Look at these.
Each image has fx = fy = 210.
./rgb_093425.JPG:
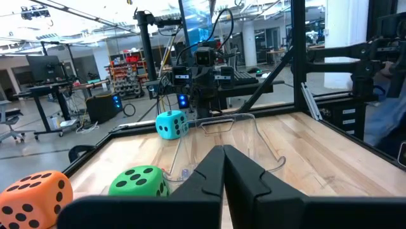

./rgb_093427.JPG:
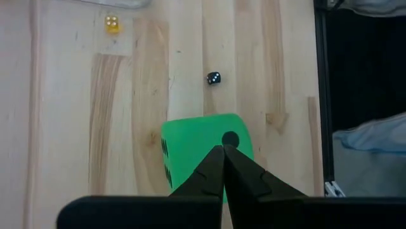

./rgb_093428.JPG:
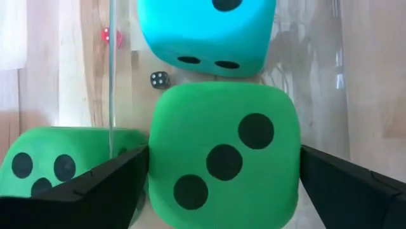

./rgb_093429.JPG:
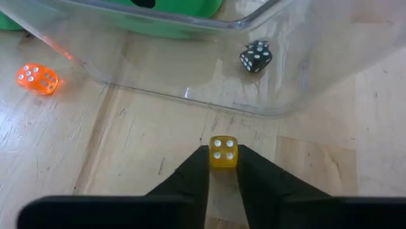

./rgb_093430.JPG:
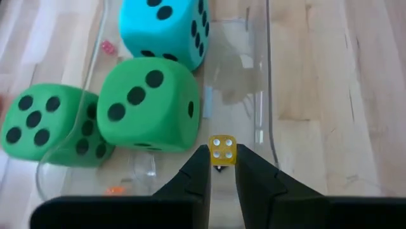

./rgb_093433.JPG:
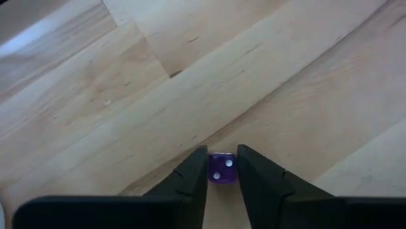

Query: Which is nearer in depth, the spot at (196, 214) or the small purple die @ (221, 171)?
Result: The spot at (196, 214) is the nearer one.
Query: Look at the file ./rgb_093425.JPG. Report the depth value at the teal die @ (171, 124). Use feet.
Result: Looks like 2 feet.
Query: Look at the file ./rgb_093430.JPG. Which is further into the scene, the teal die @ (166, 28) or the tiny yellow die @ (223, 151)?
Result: The teal die is further away.
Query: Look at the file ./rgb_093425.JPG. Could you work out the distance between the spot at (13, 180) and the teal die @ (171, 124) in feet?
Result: About 10 feet.
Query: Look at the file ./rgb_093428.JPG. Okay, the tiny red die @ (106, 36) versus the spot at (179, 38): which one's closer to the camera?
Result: The spot at (179, 38) sits closer.
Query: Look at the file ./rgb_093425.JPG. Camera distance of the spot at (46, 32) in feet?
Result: The spot at (46, 32) sits about 16 feet away.
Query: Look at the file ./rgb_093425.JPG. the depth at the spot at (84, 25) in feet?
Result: The camera is 16 feet from the spot at (84, 25).
